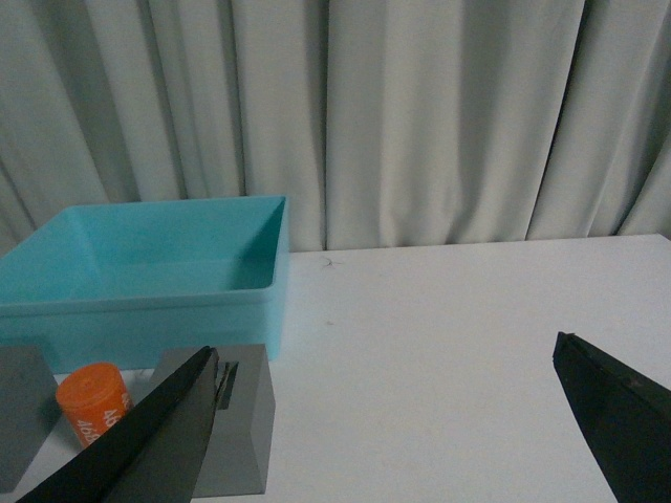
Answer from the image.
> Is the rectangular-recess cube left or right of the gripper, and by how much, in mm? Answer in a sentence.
The off-center distance of the rectangular-recess cube from the gripper centerline is 77 millimetres left.
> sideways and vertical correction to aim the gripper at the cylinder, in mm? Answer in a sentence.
Depth aside, aligning with the cylinder needs a move of 199 millimetres left and 199 millimetres down.
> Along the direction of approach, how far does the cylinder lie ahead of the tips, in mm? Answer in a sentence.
Along where the gripper points, the separation between its tips and the cylinder is 142 millimetres.
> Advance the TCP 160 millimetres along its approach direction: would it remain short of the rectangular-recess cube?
Nope
